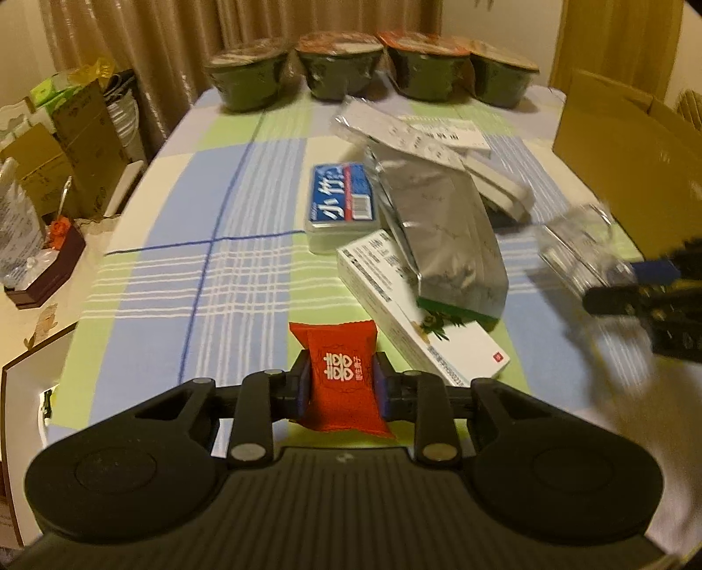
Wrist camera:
pixel (339, 452) or pixel (467, 357) farther away	pixel (467, 357)
pixel (132, 312) or pixel (429, 99) farther away	pixel (429, 99)
pixel (390, 32) or pixel (237, 170) farther away	pixel (390, 32)
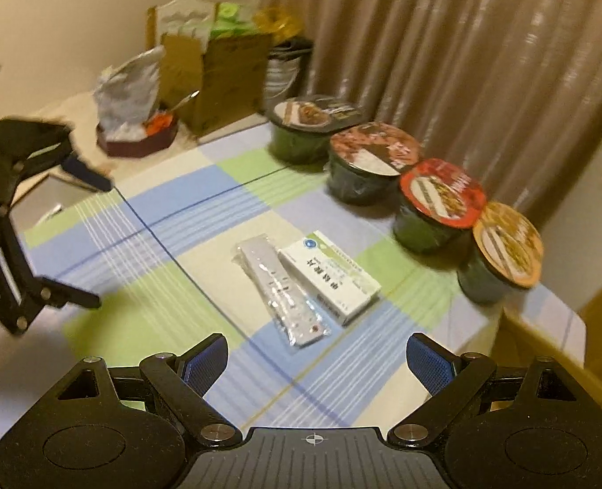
pixel (117, 130) or pixel (81, 103) farther away	pixel (81, 103)
pixel (227, 106) or pixel (292, 111) farther away	pixel (227, 106)
pixel (120, 175) or pixel (375, 311) farther away	pixel (120, 175)
